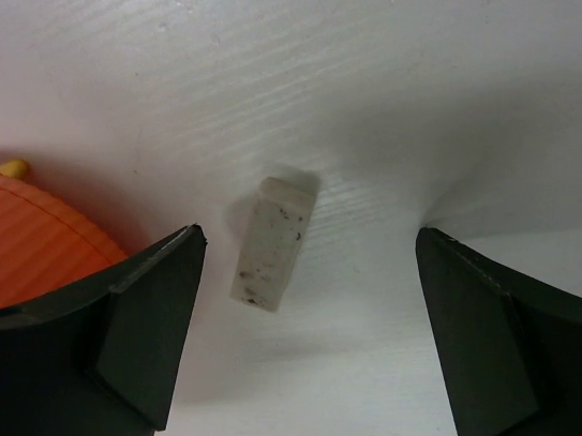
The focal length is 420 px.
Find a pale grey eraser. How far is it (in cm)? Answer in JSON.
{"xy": [282, 211], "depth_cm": 14.5}
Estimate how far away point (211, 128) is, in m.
0.15
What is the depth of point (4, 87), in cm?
15.5
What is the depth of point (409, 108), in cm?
12.8
